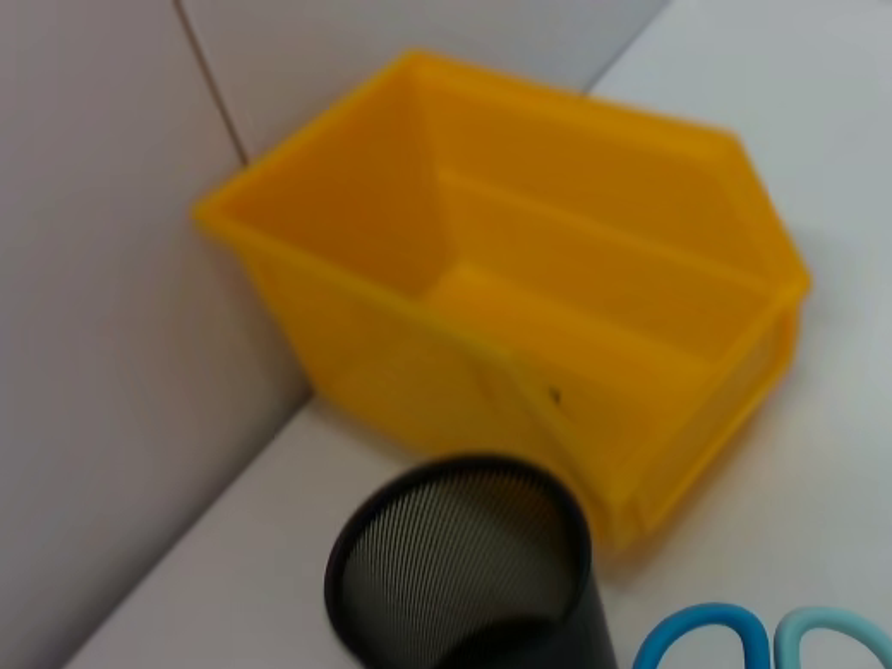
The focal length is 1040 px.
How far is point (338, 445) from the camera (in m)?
0.512
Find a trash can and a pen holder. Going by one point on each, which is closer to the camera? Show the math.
Trash can: pixel (517, 328), depth ≈ 54.3 cm
Pen holder: pixel (472, 626), depth ≈ 40.7 cm
Compare the depths: 40.7 < 54.3
Closer to the camera: pen holder
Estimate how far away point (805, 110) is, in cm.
62.9
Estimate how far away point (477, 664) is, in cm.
40.5
